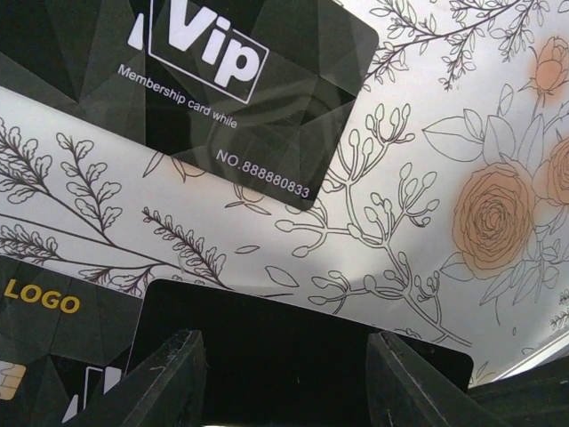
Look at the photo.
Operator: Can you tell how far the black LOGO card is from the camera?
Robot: 0.085 m
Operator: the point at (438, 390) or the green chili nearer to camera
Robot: I can't spot any green chili.
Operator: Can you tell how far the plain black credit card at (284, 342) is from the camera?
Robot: 0.110 m
